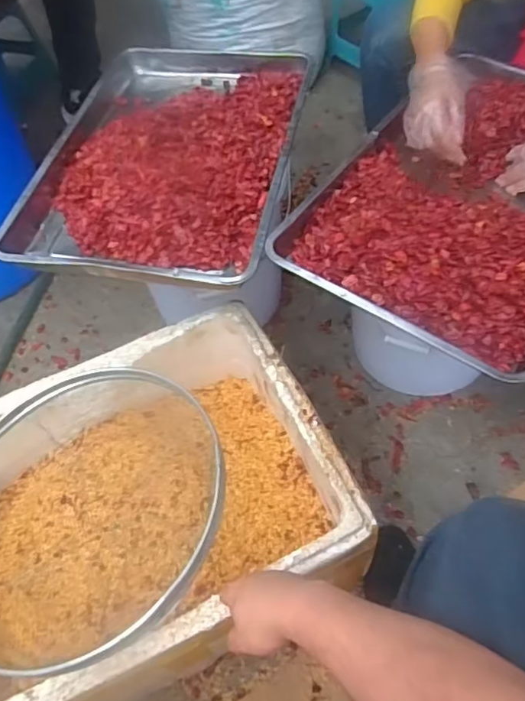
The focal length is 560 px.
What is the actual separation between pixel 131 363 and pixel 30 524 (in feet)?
0.942

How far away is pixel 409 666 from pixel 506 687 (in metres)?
0.064

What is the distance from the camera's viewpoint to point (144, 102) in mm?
1089

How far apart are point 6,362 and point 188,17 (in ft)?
3.429

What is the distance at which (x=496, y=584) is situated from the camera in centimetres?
42.8

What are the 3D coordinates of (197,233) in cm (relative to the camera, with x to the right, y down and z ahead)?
(-9.6, -17.2, 84.0)

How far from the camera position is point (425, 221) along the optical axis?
750mm

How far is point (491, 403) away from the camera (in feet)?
3.581

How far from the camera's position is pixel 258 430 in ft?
2.987

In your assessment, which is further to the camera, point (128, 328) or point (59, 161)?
point (128, 328)

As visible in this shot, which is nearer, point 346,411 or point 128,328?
point 346,411

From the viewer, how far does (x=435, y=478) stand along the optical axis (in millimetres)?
1019

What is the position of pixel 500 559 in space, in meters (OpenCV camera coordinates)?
(0.187, 0.164, 0.434)

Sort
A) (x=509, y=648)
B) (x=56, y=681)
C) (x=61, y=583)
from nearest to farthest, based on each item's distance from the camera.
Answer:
(x=509, y=648) < (x=56, y=681) < (x=61, y=583)

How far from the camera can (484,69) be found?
0.997m

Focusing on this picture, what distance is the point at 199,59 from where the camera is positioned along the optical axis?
1157mm

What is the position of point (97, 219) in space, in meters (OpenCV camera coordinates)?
(-0.252, -0.200, 0.872)

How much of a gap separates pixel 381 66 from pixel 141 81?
470 mm

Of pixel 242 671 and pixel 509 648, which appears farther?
pixel 242 671

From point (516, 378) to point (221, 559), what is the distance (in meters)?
0.453

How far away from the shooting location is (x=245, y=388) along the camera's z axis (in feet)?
3.370

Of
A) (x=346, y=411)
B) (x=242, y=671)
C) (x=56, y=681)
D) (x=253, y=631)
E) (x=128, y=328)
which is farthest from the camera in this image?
(x=128, y=328)

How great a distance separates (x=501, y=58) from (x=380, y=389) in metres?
0.660
